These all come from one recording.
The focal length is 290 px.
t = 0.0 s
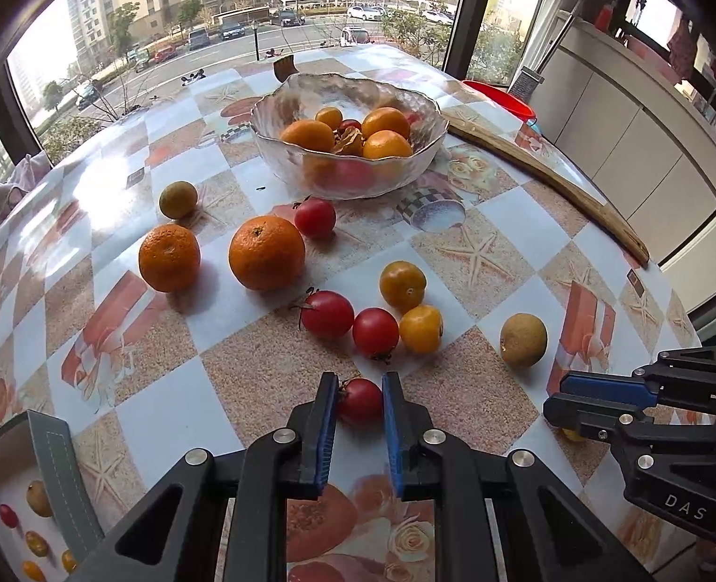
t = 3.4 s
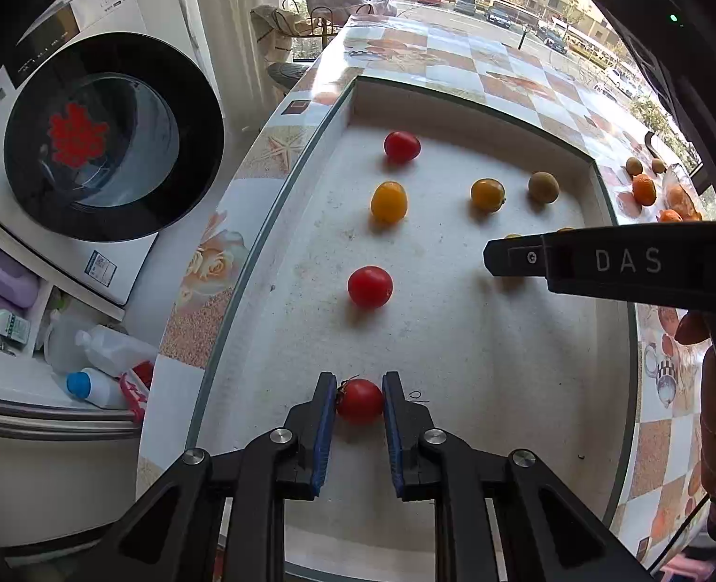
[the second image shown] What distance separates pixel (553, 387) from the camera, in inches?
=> 5.0 inches
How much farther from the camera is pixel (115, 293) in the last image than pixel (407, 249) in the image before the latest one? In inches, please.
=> 18.1 inches
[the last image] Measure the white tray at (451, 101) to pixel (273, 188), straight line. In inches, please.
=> 5.8 inches
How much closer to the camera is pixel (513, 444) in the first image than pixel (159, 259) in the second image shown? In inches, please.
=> 25.2 inches
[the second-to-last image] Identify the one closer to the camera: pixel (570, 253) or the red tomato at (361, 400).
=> the red tomato at (361, 400)
